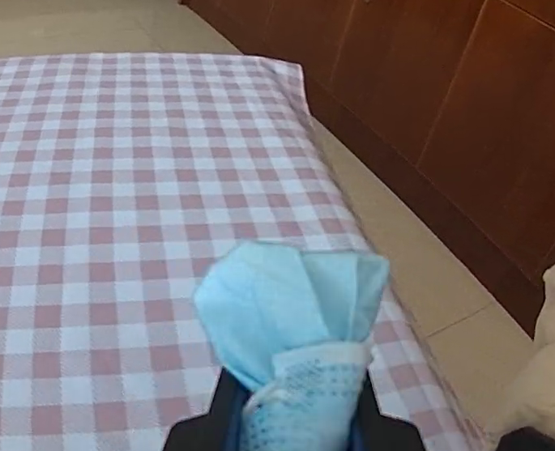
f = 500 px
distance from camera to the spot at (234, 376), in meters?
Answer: I'd say 0.107 m.
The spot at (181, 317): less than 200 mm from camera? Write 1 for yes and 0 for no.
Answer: 0
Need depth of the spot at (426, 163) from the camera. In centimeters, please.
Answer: That's 110.2 cm.
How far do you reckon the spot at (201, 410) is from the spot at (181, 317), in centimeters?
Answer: Close to 5.4 cm.
